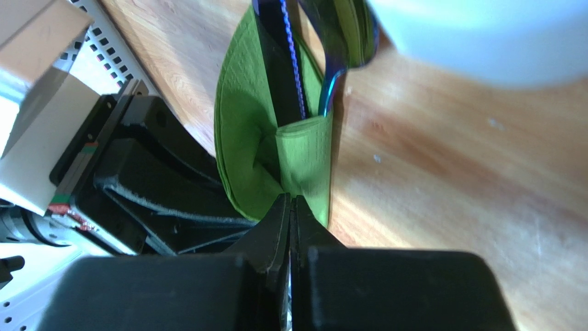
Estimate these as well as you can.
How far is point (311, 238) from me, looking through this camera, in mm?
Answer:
The depth is 89 mm.
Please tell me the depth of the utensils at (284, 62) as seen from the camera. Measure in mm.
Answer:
Maybe 101 mm.
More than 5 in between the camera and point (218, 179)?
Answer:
yes
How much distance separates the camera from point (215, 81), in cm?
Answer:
That's 18.7 cm.
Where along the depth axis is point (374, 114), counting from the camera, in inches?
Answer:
Close to 3.6 in.
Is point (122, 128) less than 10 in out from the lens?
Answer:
yes
